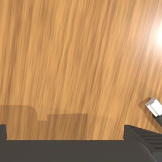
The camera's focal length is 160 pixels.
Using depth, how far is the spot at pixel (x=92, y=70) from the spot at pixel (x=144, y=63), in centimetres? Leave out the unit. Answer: 5
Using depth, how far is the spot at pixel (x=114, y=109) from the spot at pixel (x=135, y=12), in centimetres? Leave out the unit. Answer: 10
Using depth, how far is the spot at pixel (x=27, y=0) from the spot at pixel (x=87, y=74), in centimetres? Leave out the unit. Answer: 9
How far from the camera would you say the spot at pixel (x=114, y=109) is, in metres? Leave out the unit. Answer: 0.17
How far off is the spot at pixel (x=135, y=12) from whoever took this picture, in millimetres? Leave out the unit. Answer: 155
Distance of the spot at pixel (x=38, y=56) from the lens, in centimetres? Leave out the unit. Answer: 16
